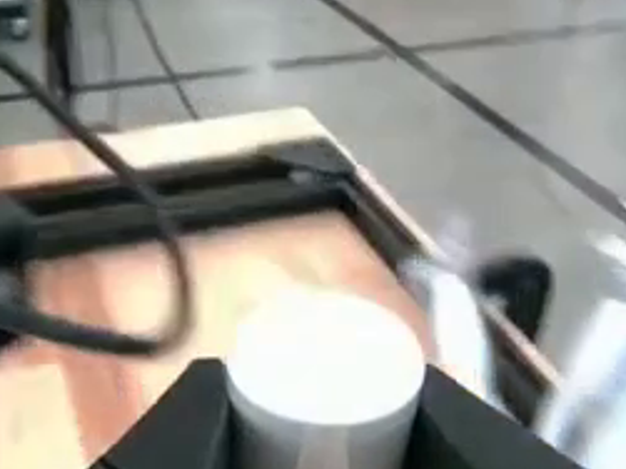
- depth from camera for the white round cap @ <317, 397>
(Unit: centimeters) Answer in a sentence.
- The white round cap @ <317, 397> is at a depth of 9 cm.
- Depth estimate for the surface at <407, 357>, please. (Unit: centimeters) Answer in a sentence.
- Looking through the camera, the surface at <407, 357> is about 9 cm away.
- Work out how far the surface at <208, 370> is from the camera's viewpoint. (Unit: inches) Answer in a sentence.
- The surface at <208, 370> sits 4 in from the camera.
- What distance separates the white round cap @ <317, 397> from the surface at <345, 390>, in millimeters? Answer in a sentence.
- The real-world distance between the white round cap @ <317, 397> and the surface at <345, 390> is approximately 3 mm.
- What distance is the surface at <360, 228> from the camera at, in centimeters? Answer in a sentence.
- From the lens, the surface at <360, 228> is about 59 cm away.
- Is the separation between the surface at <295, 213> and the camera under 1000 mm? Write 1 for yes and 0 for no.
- 1
